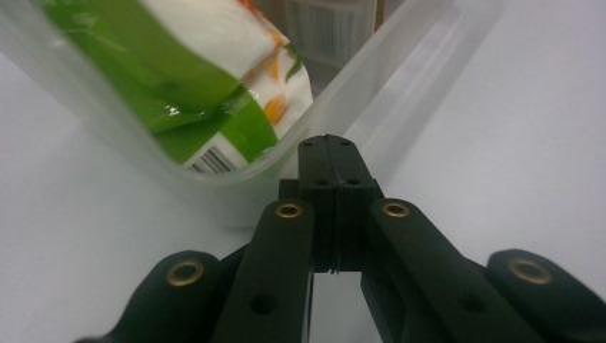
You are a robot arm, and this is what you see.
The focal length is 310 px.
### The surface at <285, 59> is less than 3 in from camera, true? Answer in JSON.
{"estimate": false}

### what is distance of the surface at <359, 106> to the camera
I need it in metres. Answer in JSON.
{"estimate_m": 0.153}

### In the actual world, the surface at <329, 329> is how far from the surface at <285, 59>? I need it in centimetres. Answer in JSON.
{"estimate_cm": 9.4}

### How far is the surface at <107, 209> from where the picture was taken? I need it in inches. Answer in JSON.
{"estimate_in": 5.3}

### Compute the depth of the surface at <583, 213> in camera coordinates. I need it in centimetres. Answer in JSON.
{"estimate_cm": 12.7}

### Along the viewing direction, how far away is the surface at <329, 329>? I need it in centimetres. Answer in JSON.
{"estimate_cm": 10.7}

